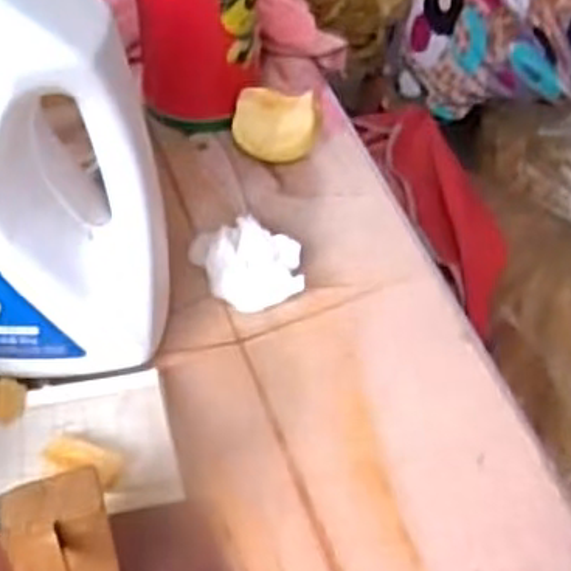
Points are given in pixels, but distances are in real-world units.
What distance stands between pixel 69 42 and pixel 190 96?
0.880ft

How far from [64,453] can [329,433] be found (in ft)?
0.442

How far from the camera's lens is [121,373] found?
0.486 metres

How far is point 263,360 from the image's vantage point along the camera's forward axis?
20.40 inches

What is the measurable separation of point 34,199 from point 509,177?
852 millimetres

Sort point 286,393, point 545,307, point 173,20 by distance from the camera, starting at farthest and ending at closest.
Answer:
point 545,307
point 173,20
point 286,393

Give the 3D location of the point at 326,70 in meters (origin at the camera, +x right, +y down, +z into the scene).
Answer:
(0.031, -0.163, 0.715)

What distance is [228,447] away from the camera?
480 millimetres

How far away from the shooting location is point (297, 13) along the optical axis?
0.664m

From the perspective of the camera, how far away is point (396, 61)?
1078mm

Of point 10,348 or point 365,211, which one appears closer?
point 10,348

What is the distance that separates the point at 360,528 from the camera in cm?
45.7

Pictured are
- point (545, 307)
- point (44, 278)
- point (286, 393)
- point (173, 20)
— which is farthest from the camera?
point (545, 307)

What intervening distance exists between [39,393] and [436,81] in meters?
0.724

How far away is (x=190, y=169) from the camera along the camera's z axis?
0.620 metres

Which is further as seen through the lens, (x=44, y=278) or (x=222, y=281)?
(x=222, y=281)

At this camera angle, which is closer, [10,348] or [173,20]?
[10,348]

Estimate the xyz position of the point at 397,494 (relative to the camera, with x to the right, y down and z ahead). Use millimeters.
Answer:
(53, 100, 470)

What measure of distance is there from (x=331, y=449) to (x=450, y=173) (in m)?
0.530

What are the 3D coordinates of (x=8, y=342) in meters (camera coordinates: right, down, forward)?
(-0.136, 0.028, 0.456)

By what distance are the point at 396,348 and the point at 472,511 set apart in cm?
9.4

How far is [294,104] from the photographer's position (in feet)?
1.963

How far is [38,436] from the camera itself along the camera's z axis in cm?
45.2
